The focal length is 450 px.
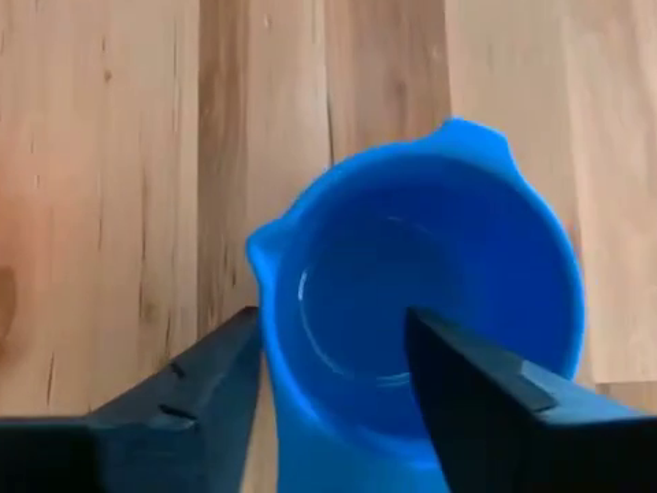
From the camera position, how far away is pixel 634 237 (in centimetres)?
16.3

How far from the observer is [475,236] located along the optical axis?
0.423 ft

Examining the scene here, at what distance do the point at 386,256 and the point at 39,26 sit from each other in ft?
0.46

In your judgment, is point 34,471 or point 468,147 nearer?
point 34,471

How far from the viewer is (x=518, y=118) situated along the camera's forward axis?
163 millimetres

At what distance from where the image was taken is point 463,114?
0.526ft

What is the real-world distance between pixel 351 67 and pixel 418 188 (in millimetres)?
60

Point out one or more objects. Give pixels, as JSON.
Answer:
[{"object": "blue cup", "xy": [426, 301]}]

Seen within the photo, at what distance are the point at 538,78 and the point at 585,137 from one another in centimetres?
2.7

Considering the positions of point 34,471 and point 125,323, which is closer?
point 34,471

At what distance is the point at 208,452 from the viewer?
0.06 m

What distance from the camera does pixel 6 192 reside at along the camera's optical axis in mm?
137

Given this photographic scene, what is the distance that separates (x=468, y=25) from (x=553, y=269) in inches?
4.01

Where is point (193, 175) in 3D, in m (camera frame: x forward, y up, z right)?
(0.145, 0.024, -0.045)

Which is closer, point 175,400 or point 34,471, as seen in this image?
point 34,471

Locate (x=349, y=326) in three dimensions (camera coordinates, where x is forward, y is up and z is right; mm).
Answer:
(139, -25, 6)

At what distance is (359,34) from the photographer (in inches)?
6.25

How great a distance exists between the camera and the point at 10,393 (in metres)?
0.13
